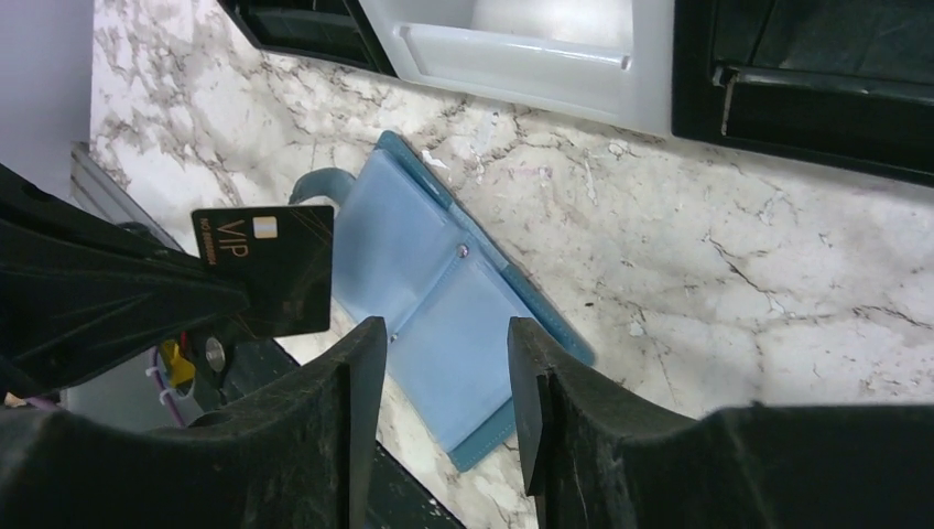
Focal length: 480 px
1. Please work out how wide the thin black credit card is.
(A) 47 millimeters (B) 90 millimeters
A
2. So how far away from us is the thin black credit card in this picture?
(A) 654 millimeters (B) 362 millimeters (C) 110 millimeters (D) 200 millimeters
D
